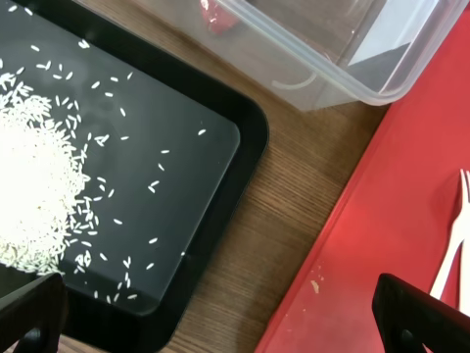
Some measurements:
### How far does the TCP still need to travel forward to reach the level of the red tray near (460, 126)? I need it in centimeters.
20.4cm.

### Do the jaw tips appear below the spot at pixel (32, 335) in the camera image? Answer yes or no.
No.

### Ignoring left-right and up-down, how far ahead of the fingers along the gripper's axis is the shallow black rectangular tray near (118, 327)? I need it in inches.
3.3in.

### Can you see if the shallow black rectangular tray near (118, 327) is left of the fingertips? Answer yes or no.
Yes.

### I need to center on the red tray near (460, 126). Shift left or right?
Right.

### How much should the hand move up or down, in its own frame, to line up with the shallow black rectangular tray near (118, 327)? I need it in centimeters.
Down by 12.2cm.

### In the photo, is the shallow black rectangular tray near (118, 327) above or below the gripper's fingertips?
Below.

